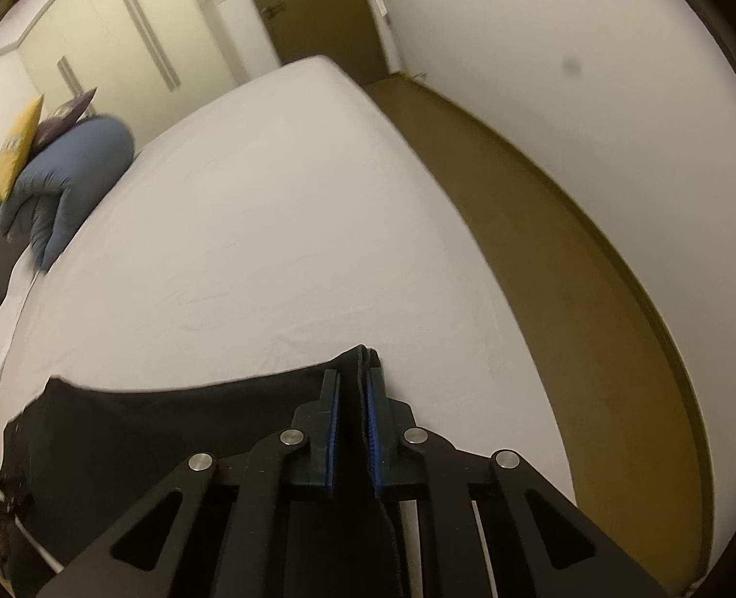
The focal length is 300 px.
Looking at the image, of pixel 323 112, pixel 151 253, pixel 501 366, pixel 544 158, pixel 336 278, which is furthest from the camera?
pixel 544 158

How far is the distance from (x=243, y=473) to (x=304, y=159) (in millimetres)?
358

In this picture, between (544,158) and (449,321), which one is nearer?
(449,321)

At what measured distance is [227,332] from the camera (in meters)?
0.212

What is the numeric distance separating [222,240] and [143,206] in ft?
1.172

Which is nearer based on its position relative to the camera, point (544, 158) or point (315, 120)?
point (315, 120)

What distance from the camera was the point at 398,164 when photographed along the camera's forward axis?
286mm

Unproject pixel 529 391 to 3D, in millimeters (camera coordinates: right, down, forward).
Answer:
(89, 50, 142)

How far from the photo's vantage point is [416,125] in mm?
1692

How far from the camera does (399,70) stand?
1.971 m

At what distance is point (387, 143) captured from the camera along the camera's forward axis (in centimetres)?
31.9

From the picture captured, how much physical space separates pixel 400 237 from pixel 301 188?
0.463 ft

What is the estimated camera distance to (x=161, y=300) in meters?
0.259

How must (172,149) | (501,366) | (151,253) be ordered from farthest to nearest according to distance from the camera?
(172,149) > (151,253) > (501,366)

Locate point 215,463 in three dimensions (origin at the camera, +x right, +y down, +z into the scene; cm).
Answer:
(-4.0, 4.3, 6.2)

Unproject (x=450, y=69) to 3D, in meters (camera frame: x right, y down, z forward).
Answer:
(0.483, -1.337, 1.325)

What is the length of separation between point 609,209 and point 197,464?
48.43 inches

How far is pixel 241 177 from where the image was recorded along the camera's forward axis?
0.361 metres

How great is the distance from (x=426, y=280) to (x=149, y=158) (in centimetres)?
107.2

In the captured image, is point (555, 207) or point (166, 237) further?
point (555, 207)

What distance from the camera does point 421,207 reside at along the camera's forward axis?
240 millimetres

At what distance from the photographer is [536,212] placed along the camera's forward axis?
3.605 ft

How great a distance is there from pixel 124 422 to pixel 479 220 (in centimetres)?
124.0
